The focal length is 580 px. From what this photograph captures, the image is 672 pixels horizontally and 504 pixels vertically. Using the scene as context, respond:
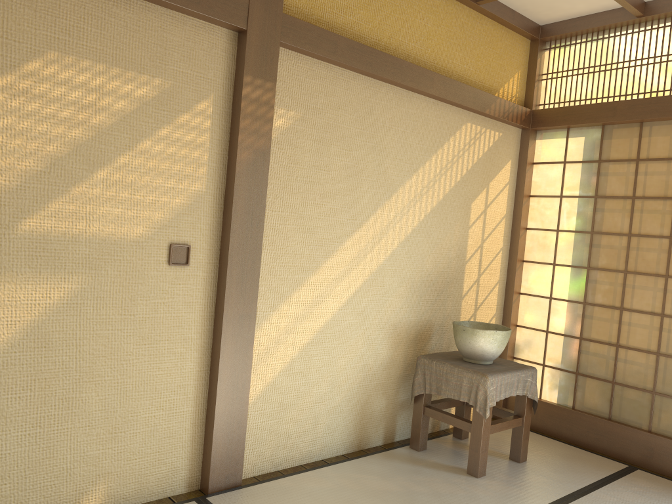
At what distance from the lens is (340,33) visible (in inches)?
126

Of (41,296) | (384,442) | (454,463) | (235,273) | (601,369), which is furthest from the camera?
(601,369)

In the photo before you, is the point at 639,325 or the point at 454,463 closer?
the point at 454,463

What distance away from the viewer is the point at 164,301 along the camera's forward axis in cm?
266

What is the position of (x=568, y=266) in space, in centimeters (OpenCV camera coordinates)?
(168, 11, 419)

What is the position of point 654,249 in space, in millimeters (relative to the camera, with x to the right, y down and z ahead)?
(2063, -19, 3769)

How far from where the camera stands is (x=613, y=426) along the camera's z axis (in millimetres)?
3868

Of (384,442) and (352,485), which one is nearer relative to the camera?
(352,485)

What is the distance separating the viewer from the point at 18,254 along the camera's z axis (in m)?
2.25

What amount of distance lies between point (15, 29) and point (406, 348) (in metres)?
2.73

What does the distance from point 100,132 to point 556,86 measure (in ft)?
10.9

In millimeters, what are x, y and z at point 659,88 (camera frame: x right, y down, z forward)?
(2109, -1062, 3790)

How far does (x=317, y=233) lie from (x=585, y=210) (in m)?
2.09

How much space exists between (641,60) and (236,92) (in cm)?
279

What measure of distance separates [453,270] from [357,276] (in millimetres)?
913

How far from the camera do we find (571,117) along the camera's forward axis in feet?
13.6

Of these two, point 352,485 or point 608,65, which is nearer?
point 352,485

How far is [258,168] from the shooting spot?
9.31ft

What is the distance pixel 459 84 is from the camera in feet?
12.5

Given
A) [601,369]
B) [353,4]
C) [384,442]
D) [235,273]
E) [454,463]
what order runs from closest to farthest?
[235,273]
[353,4]
[454,463]
[384,442]
[601,369]

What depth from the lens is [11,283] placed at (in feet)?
7.36

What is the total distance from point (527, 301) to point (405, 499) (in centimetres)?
206

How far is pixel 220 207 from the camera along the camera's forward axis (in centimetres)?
281
